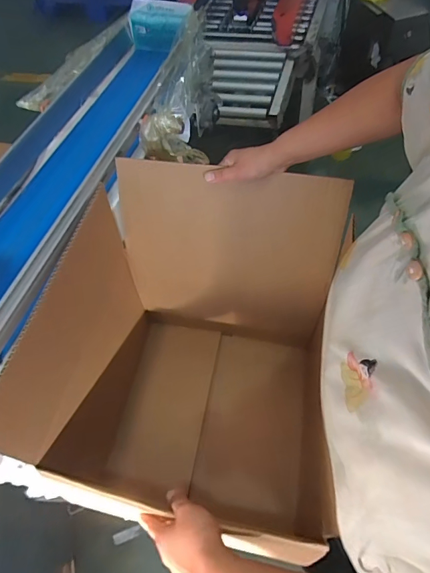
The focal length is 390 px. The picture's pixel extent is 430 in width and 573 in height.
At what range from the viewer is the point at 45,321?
52.9cm

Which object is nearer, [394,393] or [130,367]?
[394,393]

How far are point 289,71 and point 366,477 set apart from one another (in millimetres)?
1537

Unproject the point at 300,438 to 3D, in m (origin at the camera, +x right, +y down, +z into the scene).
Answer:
(0.158, 0.276, 0.755)

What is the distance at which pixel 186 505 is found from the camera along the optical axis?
0.475 m

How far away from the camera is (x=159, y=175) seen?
567 millimetres

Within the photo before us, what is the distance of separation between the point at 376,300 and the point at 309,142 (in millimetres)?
298

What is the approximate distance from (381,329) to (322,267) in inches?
14.55

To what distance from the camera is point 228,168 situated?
546mm

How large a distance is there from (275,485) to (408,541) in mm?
544

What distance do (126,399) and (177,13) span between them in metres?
0.839

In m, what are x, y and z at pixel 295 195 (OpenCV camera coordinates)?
(0.121, -0.137, 0.566)

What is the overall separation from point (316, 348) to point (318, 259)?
246 mm

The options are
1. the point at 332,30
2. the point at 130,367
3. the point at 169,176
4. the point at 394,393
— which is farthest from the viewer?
the point at 332,30

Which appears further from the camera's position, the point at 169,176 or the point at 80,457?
the point at 80,457

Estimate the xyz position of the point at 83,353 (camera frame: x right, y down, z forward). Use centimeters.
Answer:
(-20.1, 9.9, 60.5)

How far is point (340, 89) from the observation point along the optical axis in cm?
218.2

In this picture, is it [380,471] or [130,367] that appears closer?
[380,471]

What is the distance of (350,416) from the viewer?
271 millimetres

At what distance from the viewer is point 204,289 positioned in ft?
2.354

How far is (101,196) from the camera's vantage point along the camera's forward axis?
0.572 metres

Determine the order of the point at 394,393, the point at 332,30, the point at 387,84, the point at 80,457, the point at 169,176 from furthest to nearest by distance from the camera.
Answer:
the point at 332,30, the point at 80,457, the point at 169,176, the point at 387,84, the point at 394,393

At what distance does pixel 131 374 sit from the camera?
85.6 cm
